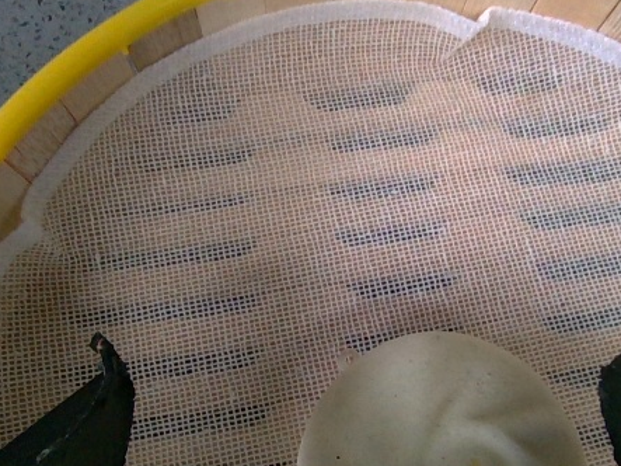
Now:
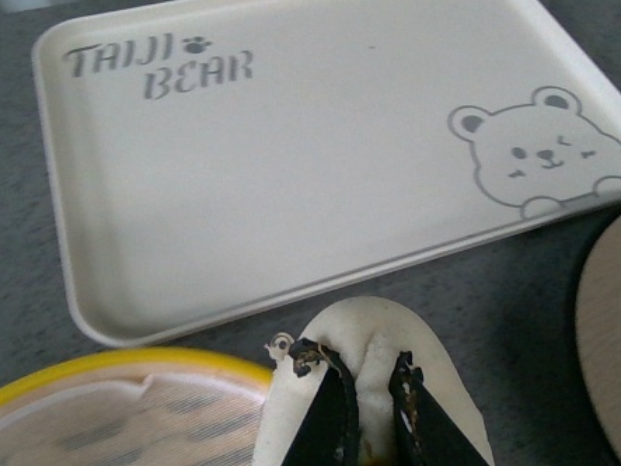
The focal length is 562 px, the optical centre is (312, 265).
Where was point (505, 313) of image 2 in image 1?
out of view
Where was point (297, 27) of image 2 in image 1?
out of view
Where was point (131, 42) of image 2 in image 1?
out of view
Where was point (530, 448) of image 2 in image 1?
out of view
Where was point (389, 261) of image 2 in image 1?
out of view
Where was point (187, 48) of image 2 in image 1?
out of view
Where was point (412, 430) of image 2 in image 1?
on the gripper
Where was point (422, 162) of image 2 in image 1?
out of view
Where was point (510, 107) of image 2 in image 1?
out of view
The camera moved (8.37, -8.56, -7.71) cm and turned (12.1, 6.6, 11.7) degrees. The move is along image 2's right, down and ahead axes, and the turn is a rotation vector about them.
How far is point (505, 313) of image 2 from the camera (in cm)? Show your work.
In image 1: out of view, so can't triangulate
Depth: about 31.3 cm
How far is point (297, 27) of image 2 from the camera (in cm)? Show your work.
In image 1: out of view, so can't triangulate
Depth: about 44.7 cm
